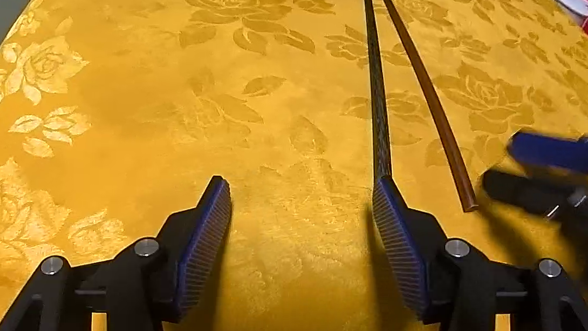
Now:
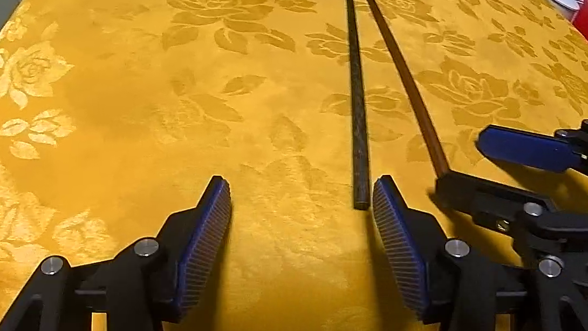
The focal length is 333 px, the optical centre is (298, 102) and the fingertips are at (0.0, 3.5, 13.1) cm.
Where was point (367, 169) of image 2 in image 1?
[387, 173]
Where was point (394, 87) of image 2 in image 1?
[413, 91]
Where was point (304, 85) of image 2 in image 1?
[323, 87]
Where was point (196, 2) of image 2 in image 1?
[213, 1]
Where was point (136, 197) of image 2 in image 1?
[151, 198]
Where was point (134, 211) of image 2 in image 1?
[150, 212]
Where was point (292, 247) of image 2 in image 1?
[312, 250]
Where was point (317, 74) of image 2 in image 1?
[336, 76]
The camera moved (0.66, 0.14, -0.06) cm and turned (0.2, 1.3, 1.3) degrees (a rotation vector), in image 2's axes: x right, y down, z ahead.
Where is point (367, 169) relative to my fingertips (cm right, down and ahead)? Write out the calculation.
In image 1: (387, 173)
Lens distortion: too large to triangulate
Estimated depth ≈ 15.2 cm
Right of the camera = (x - centre x) · depth / focal length = (367 - 298) · 15.2 / 333 = 3.1 cm
Down from the camera = (y - centre y) · depth / focal length = (169 - 102) · 15.2 / 333 = 3.1 cm
From the fingertips = (right, down, depth) - fingertips = (3.1, 3.1, 15.2) - (0.0, 3.5, 13.1) = (3.1, -0.4, 2.1) cm
Would the fingertips close on that exact spot? no
